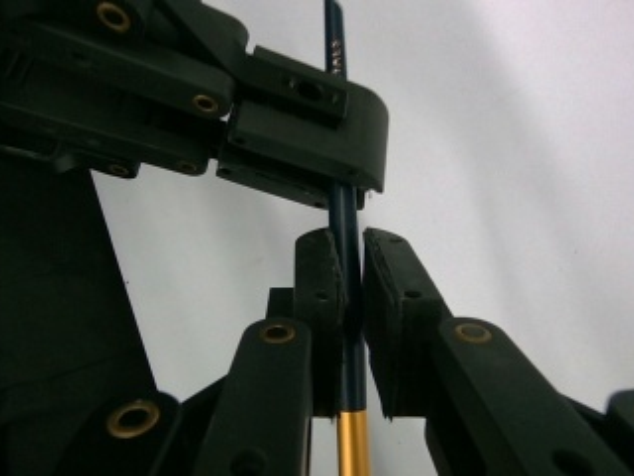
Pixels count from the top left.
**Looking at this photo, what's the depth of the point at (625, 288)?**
17.6 centimetres

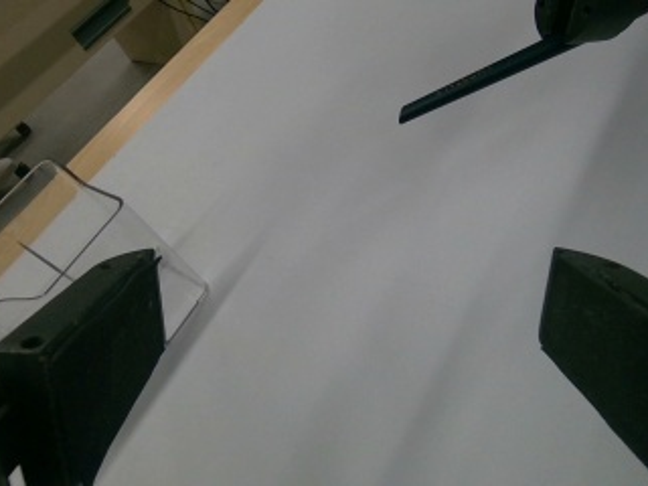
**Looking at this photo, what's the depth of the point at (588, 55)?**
28.5 centimetres

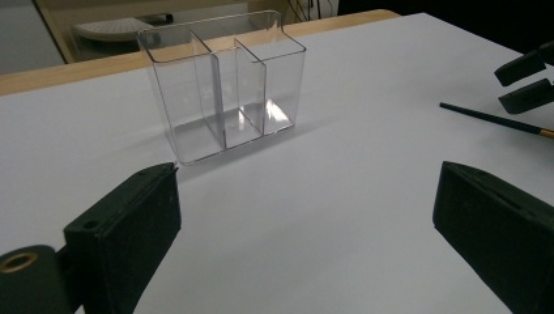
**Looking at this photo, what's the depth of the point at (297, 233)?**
21.6 centimetres

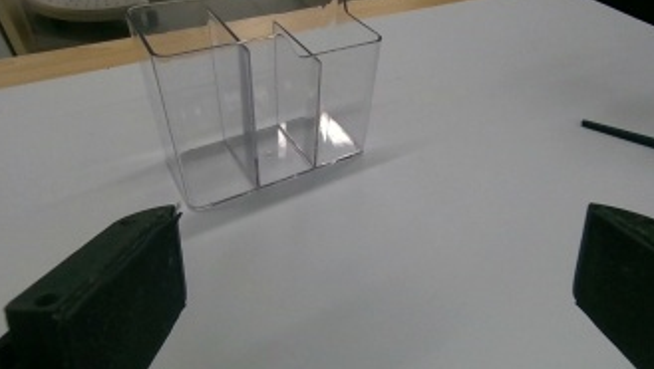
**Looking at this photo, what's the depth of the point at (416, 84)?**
38.3 centimetres

